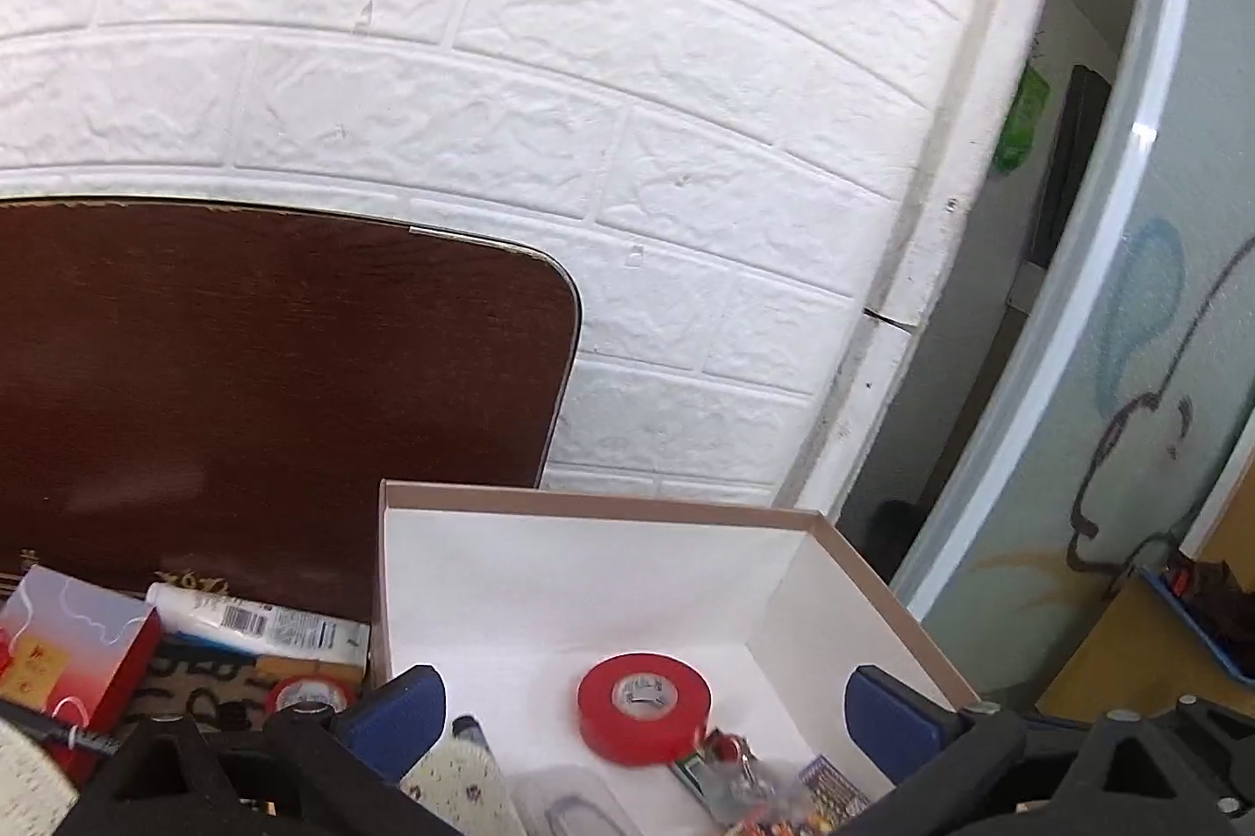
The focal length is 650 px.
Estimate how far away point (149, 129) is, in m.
0.21
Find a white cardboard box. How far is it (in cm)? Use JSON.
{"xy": [509, 589], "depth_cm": 34.2}
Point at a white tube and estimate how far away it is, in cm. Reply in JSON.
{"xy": [236, 625], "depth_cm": 30.5}
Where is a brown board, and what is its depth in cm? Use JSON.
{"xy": [182, 387], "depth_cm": 25.5}
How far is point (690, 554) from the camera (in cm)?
37.5
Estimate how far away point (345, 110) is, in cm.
24.9
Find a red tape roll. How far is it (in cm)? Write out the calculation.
Location: (645, 708)
Endpoints: (578, 710), (709, 710)
Apparent span = 709 - 578 = 131 px
Actual span ≈ 7.1 cm
Distance = focal length × actual span / apparent span = 650 × 7.1 / 131 = 35.2 cm
